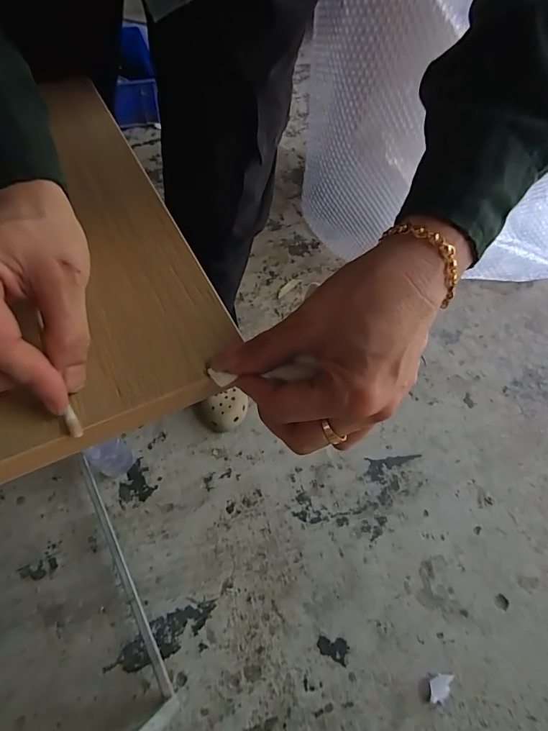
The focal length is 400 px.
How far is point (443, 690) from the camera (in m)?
0.647
